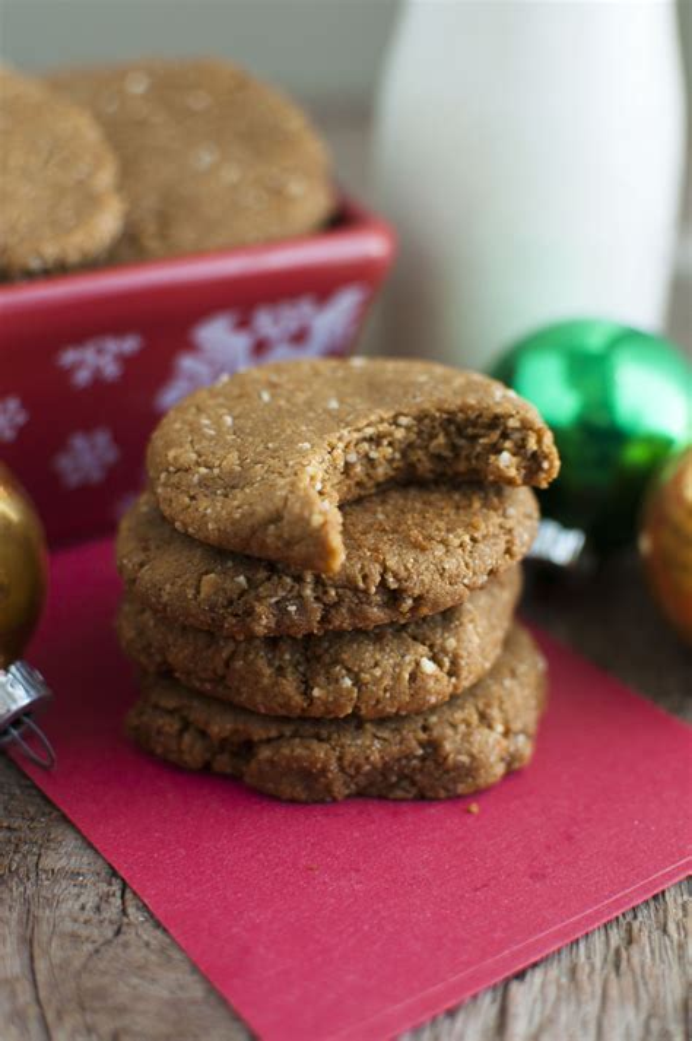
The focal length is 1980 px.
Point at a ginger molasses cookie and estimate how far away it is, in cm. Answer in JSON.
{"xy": [355, 743], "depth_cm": 32.7}
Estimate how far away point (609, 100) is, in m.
0.421
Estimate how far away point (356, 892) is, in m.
0.312
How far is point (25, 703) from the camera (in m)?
0.325
